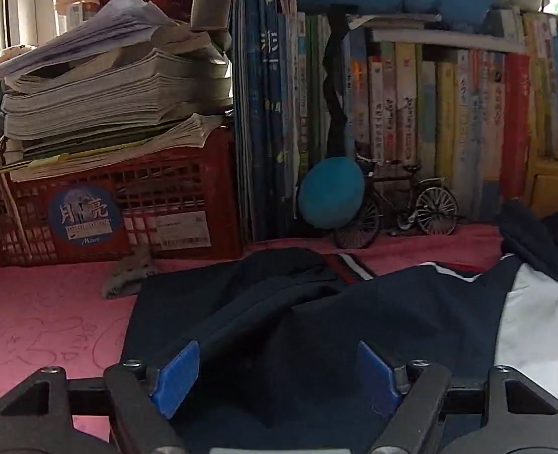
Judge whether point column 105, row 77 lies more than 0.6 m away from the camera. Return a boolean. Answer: False
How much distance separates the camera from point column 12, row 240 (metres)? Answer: 0.402 m from the camera.
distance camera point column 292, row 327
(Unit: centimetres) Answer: It's about 22.2 cm away.
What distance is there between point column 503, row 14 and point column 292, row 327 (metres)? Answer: Looks like 0.476 m.
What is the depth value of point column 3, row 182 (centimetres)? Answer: Roughly 34.7 cm from the viewpoint.
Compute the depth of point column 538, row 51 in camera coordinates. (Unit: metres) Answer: 0.383 m.
